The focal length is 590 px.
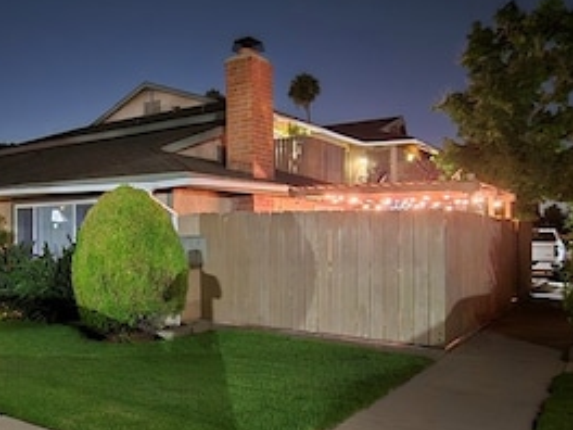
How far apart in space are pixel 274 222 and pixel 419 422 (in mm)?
5010

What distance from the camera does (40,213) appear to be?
12.3m

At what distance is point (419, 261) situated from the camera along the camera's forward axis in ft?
31.5

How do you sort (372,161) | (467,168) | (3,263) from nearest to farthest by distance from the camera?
(3,263) < (467,168) < (372,161)

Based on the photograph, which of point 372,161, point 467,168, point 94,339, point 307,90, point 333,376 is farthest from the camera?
point 307,90

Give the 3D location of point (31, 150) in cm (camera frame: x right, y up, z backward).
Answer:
(-822, 208, -1794)

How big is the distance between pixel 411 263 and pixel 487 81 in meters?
16.1

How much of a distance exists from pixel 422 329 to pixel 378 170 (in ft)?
67.9

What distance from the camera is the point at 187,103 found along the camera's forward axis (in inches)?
989

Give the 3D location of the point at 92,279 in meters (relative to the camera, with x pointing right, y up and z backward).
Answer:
(-3.07, -1.02, -8.94)

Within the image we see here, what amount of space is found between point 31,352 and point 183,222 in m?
3.85

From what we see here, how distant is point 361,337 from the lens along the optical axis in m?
9.81

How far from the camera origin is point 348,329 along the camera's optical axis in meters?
9.90

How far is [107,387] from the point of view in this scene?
6.32 metres

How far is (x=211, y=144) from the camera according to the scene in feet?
47.0

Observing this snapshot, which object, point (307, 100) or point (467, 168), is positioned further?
point (307, 100)

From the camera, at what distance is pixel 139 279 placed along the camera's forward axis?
8.88m

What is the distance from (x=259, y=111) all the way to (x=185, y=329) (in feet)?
18.8

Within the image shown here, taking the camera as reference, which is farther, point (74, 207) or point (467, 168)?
point (467, 168)

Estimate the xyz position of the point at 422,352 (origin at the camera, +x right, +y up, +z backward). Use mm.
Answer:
(1776, -1970, -9075)

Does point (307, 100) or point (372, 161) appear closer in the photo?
point (372, 161)

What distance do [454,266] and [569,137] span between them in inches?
615

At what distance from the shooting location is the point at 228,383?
6781mm
